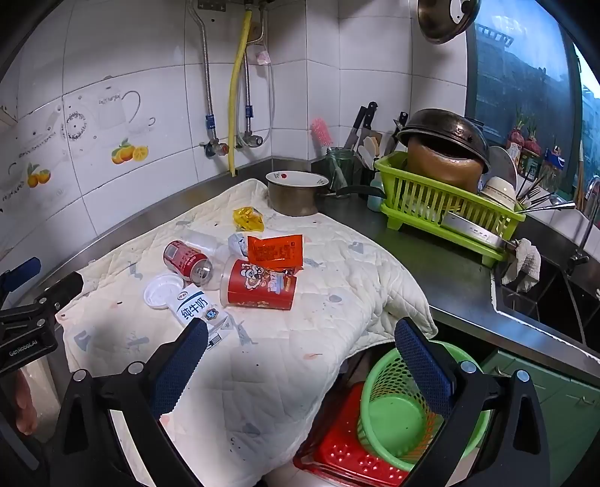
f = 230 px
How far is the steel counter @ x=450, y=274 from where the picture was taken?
45.9 cm.

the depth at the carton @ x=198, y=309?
33.5 cm.

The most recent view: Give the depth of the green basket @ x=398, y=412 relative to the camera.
46.3 cm.

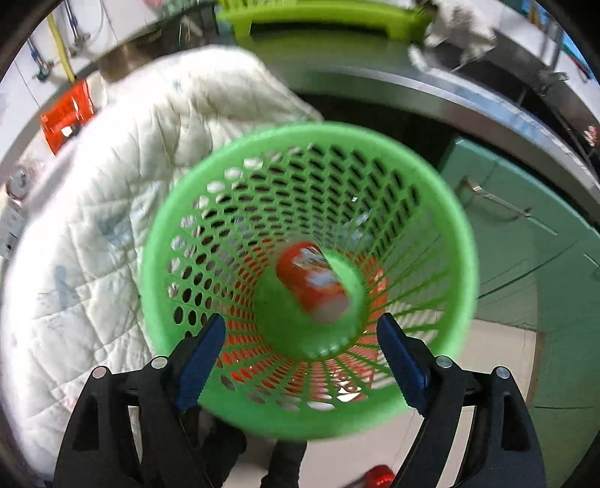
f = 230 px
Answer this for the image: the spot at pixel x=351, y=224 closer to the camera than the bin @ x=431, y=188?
No.

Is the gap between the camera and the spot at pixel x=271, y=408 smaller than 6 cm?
No.

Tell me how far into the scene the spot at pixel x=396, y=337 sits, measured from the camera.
9.0 cm.

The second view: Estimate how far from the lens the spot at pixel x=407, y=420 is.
62.4 cm.

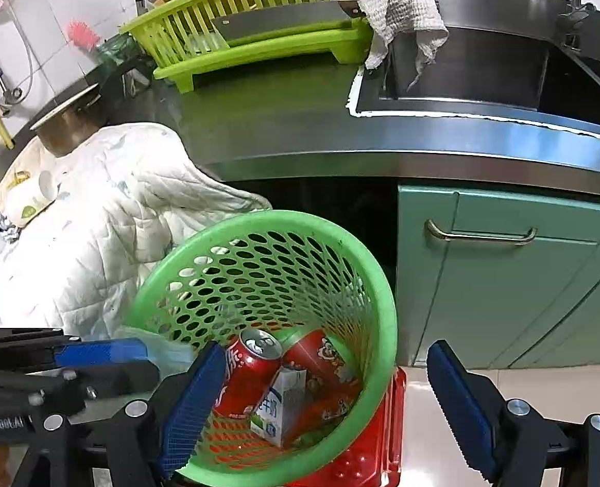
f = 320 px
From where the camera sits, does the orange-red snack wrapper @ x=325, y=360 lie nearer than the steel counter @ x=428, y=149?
No.

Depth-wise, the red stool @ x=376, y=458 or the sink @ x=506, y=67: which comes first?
The red stool.

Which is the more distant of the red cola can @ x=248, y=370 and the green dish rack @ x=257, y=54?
The green dish rack.

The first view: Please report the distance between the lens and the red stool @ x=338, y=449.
40.7 cm.

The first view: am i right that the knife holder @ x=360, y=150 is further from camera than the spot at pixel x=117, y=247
Yes.

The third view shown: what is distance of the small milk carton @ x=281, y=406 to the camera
35.3 cm.

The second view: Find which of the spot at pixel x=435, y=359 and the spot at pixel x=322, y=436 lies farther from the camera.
The spot at pixel x=322, y=436.

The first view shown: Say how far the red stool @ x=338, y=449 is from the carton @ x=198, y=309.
47.0 cm.

